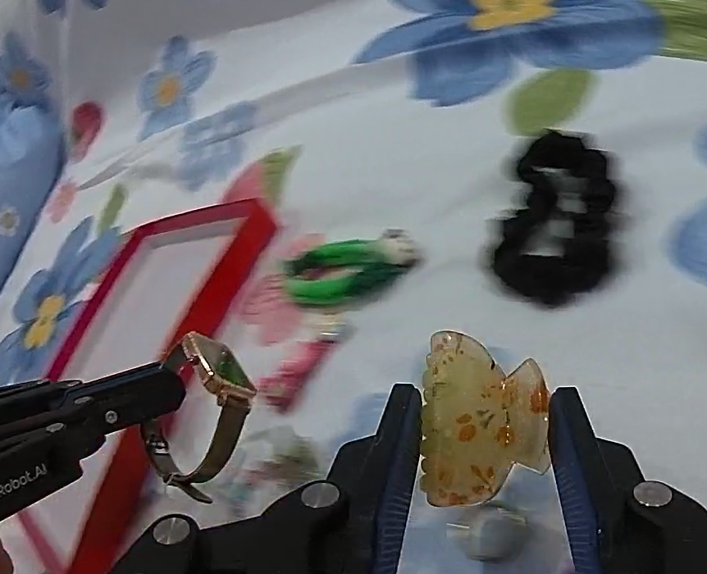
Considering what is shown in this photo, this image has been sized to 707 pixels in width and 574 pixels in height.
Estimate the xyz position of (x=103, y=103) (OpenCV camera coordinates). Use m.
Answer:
(-0.396, -0.264, 0.670)

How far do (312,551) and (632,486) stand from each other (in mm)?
54

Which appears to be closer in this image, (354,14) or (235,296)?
(235,296)

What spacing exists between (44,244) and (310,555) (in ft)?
2.445

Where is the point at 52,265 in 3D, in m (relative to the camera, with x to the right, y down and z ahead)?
(-0.416, -0.024, 0.599)

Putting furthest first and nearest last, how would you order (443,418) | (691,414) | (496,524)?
(496,524), (691,414), (443,418)

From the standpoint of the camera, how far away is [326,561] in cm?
7.0

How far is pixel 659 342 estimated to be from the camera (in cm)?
15.9

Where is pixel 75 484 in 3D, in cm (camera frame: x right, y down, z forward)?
(-21.7, 14.3, 31.8)

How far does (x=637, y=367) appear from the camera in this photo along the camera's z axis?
160 millimetres

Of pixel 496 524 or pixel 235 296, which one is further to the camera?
pixel 235 296

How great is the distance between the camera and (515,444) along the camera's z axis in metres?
0.115

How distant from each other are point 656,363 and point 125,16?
682 millimetres

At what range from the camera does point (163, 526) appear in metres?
0.075

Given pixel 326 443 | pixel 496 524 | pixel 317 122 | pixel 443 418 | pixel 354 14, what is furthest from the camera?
pixel 354 14

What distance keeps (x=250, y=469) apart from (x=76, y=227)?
52.5 centimetres

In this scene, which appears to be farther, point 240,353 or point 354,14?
point 354,14

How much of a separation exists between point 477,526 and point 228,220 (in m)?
0.296

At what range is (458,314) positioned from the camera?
0.722 feet

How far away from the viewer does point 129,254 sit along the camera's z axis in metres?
0.473

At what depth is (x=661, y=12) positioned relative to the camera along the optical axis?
0.841 feet

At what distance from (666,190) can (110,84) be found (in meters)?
0.720

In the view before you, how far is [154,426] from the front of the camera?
213mm
